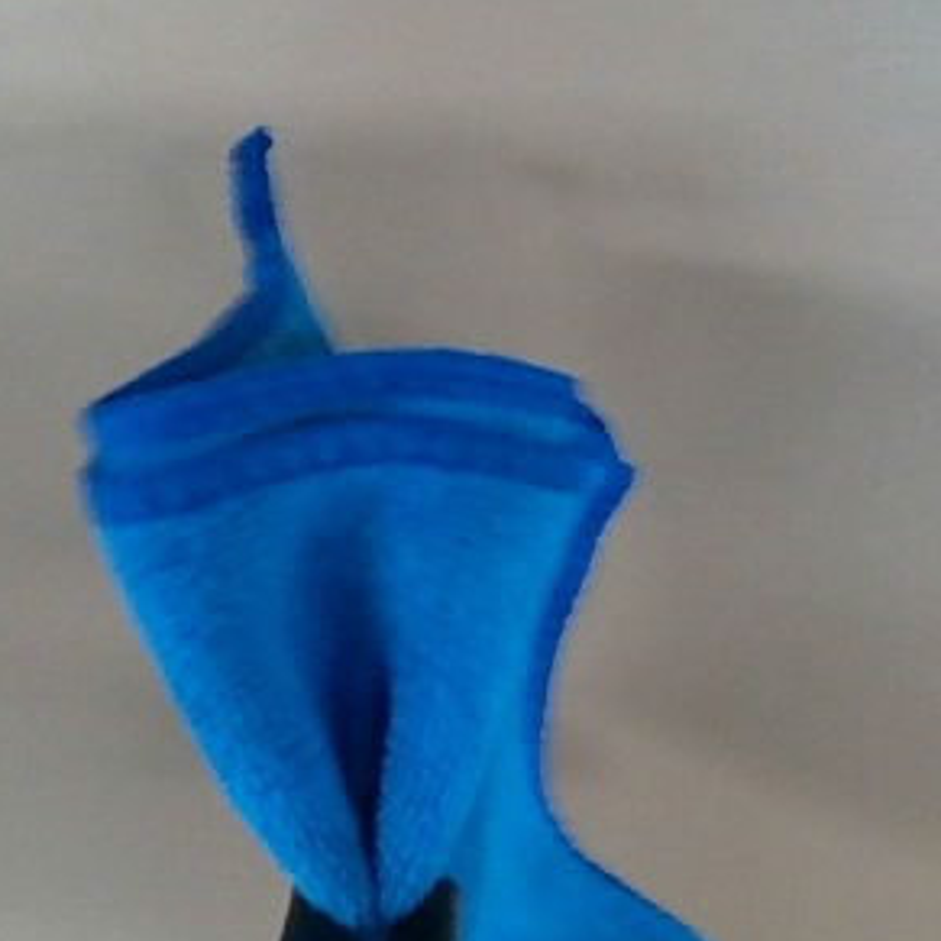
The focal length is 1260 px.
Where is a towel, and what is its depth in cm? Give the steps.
Position in the image: (344, 535)
Endpoints: (199, 740), (596, 541)
Apparent size = √((596 − 199)² + (740 − 541)²) = 444 px
Physical size ≈ 5.1 cm
Depth = focal length × physical size / apparent size = 1260 × 5.1 / 444 = 14.5 cm
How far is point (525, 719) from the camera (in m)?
0.149
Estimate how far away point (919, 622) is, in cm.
32.8
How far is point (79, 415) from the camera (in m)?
0.360
